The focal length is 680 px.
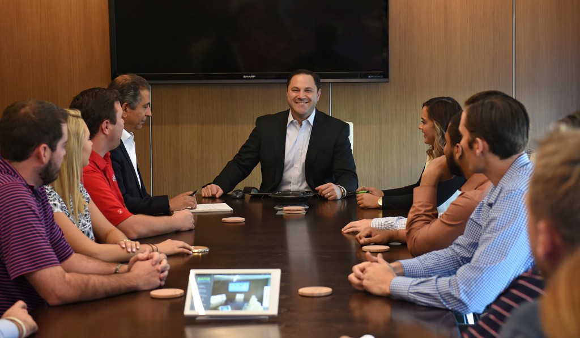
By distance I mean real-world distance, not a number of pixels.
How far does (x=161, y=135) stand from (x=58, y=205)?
12.3 feet

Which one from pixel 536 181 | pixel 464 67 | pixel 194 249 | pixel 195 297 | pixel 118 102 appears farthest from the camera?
pixel 464 67

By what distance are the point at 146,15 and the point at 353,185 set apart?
8.37 ft

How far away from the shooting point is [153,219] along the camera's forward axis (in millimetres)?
2885

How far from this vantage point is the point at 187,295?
1.70 m

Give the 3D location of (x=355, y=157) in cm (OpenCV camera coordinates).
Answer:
(57, -10, 589)

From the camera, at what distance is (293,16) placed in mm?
5715

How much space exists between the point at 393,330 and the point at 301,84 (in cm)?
339

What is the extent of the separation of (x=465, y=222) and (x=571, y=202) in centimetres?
128

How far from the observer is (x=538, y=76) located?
5.75 metres

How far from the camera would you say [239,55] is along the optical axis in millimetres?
5746

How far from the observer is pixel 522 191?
68.6 inches

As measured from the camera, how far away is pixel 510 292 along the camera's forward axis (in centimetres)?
149

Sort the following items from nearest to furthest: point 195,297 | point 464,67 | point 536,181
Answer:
1. point 536,181
2. point 195,297
3. point 464,67

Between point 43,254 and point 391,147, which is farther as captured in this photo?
point 391,147

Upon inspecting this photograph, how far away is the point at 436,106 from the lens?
3.34 meters

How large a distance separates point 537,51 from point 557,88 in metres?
0.36

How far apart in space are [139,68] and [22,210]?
4152mm

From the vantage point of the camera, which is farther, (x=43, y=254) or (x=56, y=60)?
(x=56, y=60)

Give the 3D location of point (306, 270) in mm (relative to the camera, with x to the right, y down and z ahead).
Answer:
(53, 324, 2158)

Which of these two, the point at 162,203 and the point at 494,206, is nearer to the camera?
the point at 494,206

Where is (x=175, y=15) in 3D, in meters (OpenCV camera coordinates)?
(-0.97, -1.30, 5.74)

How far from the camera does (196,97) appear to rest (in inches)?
232
